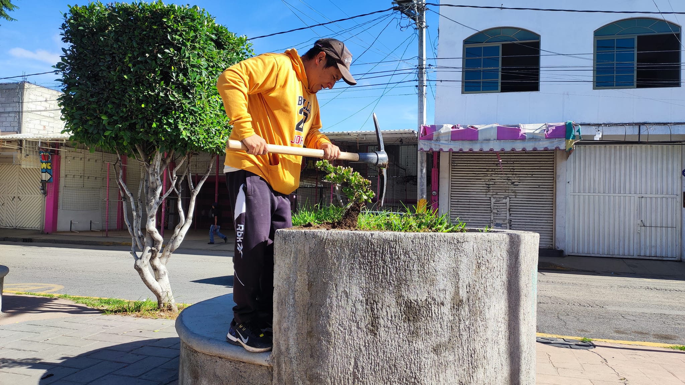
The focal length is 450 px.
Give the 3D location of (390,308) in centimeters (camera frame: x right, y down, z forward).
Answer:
(22, 53, 206)

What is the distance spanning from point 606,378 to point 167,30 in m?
4.83

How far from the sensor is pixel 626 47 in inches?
494

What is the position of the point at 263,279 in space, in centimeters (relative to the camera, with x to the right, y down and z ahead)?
(-44, 48, 248)

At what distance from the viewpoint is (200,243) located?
15852mm

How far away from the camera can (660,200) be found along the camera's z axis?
12.3 metres

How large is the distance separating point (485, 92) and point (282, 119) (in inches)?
464

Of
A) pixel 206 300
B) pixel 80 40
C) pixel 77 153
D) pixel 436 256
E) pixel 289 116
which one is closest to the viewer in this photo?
pixel 436 256

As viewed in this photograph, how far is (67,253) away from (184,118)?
1014 centimetres

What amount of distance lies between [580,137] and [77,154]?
1838cm

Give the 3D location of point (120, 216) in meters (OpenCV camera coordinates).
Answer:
(-9.99, 1.09, 20.28)

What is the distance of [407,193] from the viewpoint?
58.1 feet

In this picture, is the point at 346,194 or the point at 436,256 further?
the point at 346,194

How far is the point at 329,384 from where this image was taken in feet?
6.89

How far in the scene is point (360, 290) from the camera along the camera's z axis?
2.07 metres

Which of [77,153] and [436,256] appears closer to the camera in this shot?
[436,256]

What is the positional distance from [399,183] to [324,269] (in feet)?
50.0

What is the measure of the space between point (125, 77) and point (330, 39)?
2514mm

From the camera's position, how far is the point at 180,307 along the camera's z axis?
5539 mm

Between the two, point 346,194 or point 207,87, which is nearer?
point 346,194

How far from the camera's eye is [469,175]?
44.6 feet

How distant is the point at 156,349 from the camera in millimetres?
3678

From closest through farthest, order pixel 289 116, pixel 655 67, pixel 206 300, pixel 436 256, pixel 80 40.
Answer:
1. pixel 436 256
2. pixel 289 116
3. pixel 206 300
4. pixel 80 40
5. pixel 655 67
